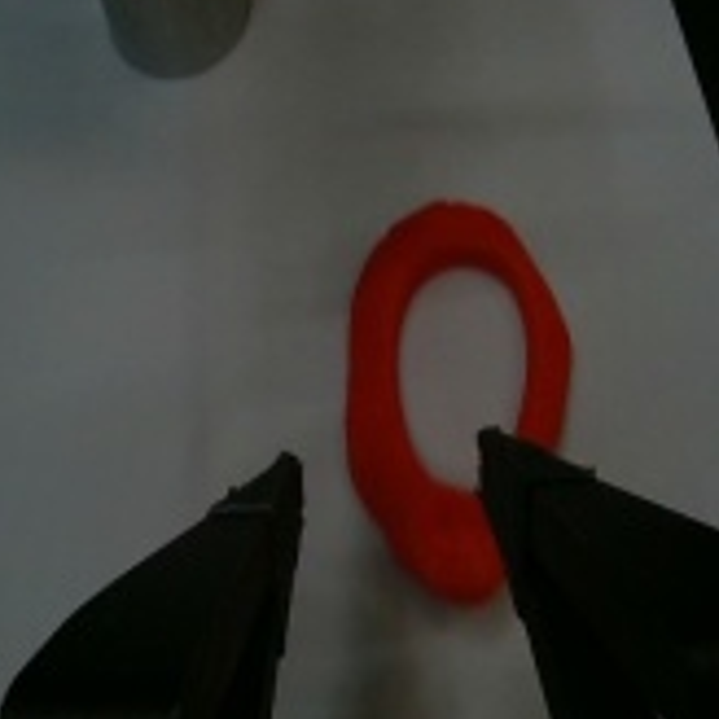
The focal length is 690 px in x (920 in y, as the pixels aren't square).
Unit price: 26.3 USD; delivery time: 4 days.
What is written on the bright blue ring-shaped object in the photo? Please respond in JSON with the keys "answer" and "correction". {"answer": null, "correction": "The ring-shaped object is red rather than blue, and no writing is visible on it."}
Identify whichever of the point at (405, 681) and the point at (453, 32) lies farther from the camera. The point at (453, 32).
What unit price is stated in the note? The stated unit price is 26.3 USD.
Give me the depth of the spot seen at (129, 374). 8.0 inches.
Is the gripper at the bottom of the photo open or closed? It is open.
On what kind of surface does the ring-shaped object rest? On a pale, whitish surface.
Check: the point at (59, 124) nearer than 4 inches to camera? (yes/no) No.
